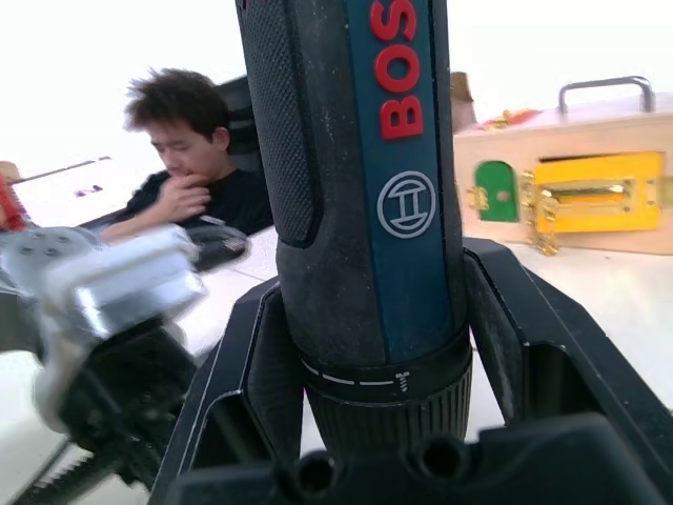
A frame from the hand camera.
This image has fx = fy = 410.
Please give distance of the spot at pixel (82, 345) from the person at (180, 179). Tell me briefly.
Answer: Around 810 millimetres, point to point.
I'd like the distance from the camera to the spot at pixel (92, 392). Tell me briefly.
Answer: 143 millimetres.
Can you tell how far the person at (180, 179) is from the camera? Tell me briefly.
Answer: Around 874 millimetres.
